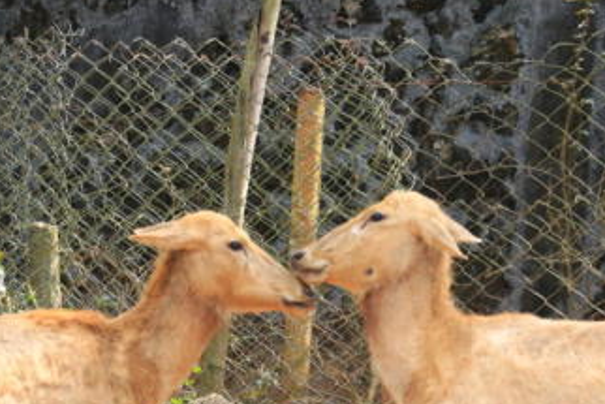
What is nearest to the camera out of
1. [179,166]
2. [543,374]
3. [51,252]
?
[543,374]

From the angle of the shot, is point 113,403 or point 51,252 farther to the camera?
point 51,252

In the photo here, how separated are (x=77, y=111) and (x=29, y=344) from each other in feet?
21.2

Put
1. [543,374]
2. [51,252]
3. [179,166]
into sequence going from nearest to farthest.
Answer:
[543,374] → [51,252] → [179,166]

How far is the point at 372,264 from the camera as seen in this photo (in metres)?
14.4

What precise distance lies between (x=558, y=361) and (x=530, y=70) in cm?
779

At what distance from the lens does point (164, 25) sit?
863 inches

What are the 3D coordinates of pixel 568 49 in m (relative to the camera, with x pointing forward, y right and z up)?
(21.95, 1.59, 0.91)

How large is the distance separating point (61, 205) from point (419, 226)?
415 centimetres

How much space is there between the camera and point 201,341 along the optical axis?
14.8 m

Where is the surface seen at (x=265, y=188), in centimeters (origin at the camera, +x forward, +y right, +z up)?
(2102, -21, 8)

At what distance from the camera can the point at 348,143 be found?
18.8 m

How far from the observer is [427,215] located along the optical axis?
14.4m

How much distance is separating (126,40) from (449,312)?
25.3 ft

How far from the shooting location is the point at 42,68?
19.0 metres

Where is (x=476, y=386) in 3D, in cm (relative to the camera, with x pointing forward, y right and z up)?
(1383, 66, -69)

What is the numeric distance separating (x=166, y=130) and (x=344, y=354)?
2939mm

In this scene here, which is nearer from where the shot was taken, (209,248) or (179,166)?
(209,248)

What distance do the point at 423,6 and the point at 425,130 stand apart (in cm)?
78

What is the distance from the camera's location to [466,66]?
21.8 metres

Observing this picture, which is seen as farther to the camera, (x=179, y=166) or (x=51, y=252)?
(x=179, y=166)

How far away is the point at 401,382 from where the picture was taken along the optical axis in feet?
46.6

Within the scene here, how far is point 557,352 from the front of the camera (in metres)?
14.0
